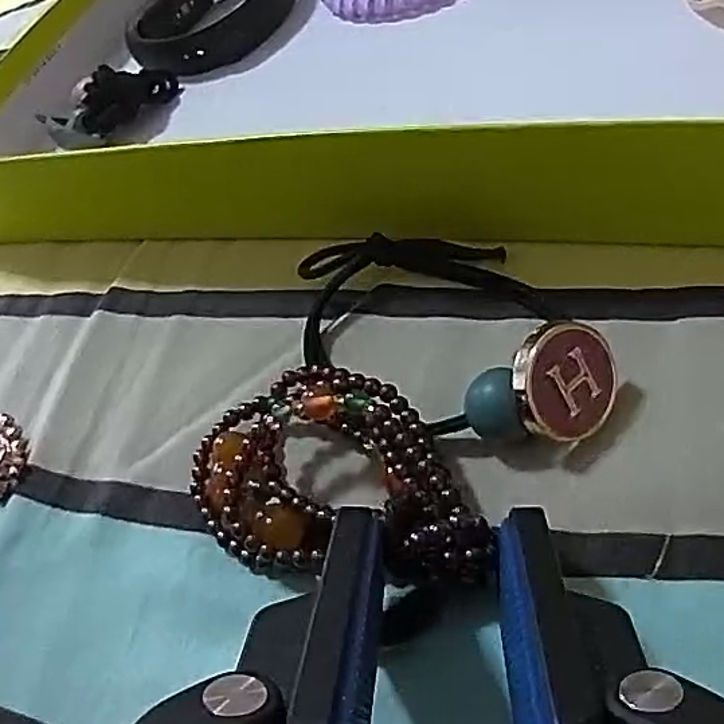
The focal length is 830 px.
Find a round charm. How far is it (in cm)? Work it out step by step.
Position in the image: (560, 368)
Endpoints: (553, 323), (577, 441)
Apparent span = sqrt((577 - 553)^2 + (441 - 323)^2) = 120 px
Physical span: about 2.0 cm
Depth = focal length * physical span / apparent span = 830 * 2.0 / 120 = 13.8 cm
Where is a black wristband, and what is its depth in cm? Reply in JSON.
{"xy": [187, 47], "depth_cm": 24.2}
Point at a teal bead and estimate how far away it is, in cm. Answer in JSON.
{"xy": [486, 404], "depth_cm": 13.7}
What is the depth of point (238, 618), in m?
0.13
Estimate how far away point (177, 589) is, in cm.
13.9
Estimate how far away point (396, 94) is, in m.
0.21
